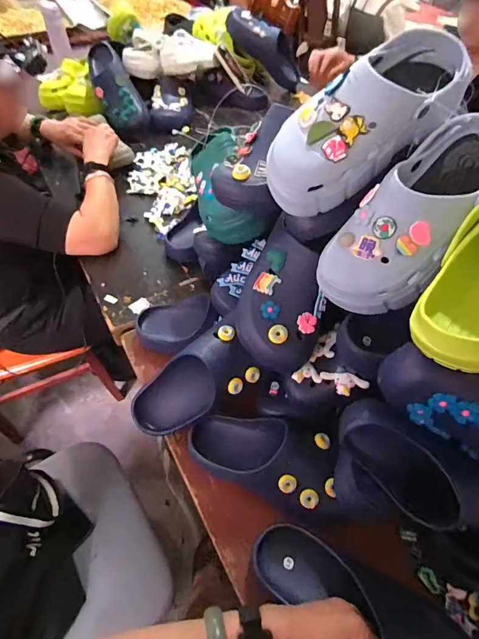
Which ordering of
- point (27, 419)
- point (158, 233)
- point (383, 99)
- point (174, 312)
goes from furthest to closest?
point (27, 419)
point (158, 233)
point (174, 312)
point (383, 99)

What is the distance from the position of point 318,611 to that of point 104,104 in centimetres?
127.7

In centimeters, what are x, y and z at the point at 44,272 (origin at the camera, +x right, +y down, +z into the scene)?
(-52.4, -12.7, 106.5)

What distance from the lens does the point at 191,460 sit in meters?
0.611

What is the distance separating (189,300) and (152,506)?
2.950ft

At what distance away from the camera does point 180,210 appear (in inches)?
38.24

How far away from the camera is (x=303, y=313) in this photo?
52.8 centimetres

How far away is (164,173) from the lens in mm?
1036

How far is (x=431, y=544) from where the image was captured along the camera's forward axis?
1.690 ft

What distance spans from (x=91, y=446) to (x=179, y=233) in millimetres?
586

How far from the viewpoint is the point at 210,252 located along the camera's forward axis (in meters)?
0.725

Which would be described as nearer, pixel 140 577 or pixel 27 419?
pixel 140 577

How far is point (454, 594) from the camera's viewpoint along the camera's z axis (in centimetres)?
49.7

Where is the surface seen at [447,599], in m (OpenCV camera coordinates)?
(0.261, 0.351, 0.497)

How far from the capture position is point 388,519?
21.78 inches

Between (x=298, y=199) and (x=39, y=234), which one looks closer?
(x=298, y=199)

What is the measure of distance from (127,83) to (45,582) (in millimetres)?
1220

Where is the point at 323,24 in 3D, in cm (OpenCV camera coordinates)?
(49.5, -173.5, 232.7)

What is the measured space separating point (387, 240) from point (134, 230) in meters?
0.671

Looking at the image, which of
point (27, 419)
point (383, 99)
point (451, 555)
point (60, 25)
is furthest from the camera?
point (27, 419)

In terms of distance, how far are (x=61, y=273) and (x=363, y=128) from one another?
0.905 metres

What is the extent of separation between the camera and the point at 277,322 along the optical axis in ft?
1.703

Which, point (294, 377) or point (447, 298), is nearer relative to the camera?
point (447, 298)
